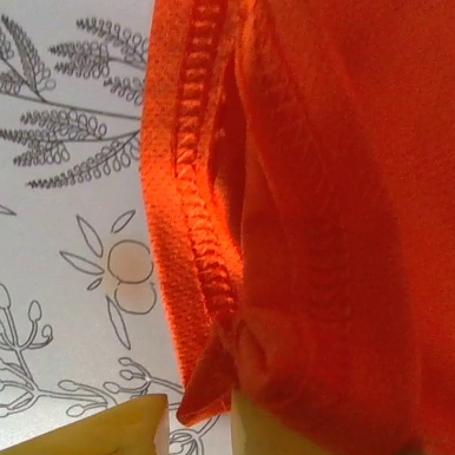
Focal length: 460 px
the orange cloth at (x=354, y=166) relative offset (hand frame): 0.03 m to the right / 0.05 m up / 0.00 m forward
